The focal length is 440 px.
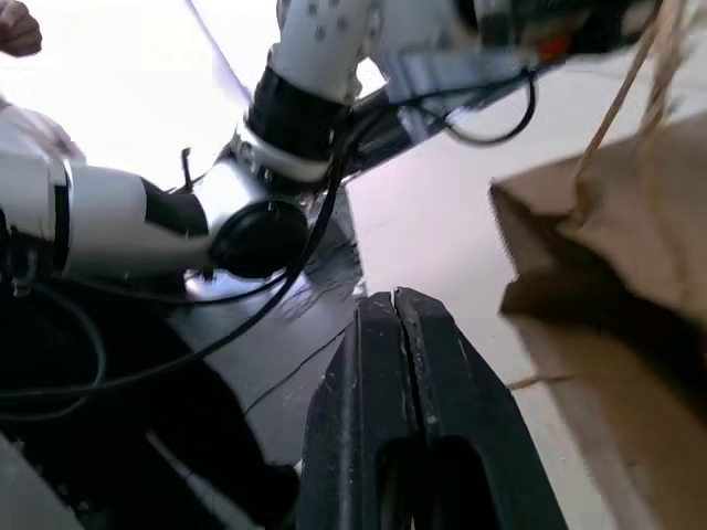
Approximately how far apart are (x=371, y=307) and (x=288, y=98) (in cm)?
20.1

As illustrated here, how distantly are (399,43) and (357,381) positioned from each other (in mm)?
225

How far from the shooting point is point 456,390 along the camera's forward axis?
0.063 metres

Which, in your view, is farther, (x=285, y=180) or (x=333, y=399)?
(x=285, y=180)

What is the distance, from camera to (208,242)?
10.94 inches

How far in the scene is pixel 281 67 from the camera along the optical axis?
0.245 meters

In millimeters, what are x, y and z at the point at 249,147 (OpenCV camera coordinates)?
(-61, -72, 271)

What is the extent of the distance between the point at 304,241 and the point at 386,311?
0.724 ft

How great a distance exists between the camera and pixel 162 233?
0.262 metres

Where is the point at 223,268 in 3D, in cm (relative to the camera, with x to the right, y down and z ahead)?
(-8.2, 0.4, 28.9)

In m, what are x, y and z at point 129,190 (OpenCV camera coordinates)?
(-0.126, -0.042, 0.251)

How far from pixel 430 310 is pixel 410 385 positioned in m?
0.017

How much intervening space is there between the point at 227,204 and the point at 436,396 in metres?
0.237

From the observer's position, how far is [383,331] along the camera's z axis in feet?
0.242

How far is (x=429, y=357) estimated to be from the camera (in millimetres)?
67

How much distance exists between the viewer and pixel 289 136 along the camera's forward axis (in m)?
0.263

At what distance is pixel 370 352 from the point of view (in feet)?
0.225

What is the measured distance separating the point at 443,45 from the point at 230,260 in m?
0.177

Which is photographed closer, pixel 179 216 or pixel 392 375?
pixel 392 375

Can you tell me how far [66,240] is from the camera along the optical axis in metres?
0.233
